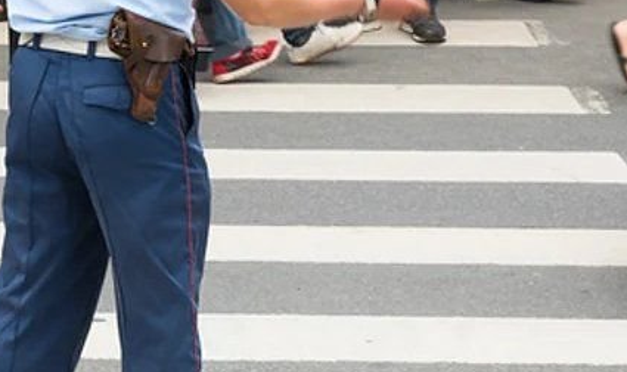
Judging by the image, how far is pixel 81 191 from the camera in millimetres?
5009

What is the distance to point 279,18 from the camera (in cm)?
486

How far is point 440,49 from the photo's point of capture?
1025cm

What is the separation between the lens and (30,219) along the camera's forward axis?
16.4 ft

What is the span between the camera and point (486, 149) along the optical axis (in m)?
8.63

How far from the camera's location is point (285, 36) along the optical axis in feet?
32.5

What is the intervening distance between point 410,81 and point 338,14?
4857 mm

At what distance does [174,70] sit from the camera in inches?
193

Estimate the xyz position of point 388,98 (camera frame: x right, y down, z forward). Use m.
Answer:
(0.28, -0.33, 9.39)

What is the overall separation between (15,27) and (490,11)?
20.3ft

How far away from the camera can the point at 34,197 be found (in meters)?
4.99

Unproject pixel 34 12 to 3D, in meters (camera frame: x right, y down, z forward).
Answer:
(-0.54, -0.33, 4.87)

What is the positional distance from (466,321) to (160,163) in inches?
80.8

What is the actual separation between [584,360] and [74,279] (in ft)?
6.02

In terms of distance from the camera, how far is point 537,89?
9.51 m

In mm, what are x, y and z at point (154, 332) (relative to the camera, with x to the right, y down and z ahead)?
(-312, 288, 4969)

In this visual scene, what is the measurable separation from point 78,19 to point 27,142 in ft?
0.91

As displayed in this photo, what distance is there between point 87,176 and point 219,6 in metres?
4.64
